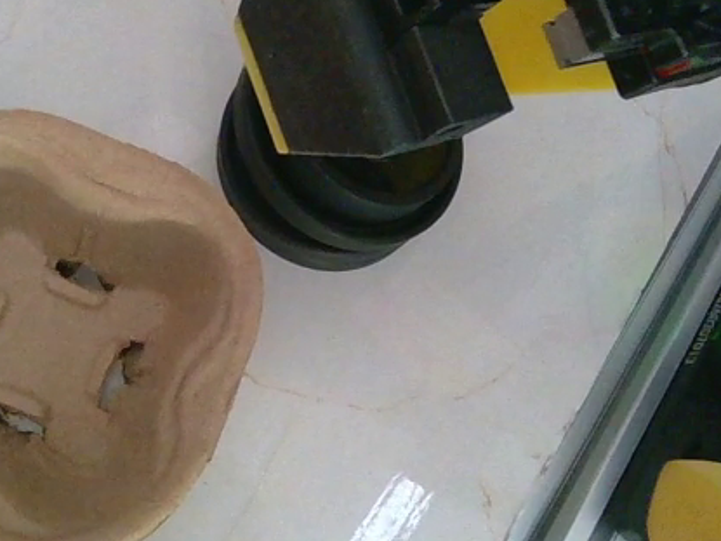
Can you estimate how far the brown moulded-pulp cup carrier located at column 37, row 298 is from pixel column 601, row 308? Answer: 9.0 in
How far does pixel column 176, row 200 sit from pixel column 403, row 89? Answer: 3.0 in
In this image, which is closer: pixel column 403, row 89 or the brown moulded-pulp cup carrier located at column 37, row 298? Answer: pixel column 403, row 89
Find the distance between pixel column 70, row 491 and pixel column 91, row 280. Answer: 2.8 in
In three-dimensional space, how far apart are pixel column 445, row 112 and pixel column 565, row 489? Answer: 8.0 in
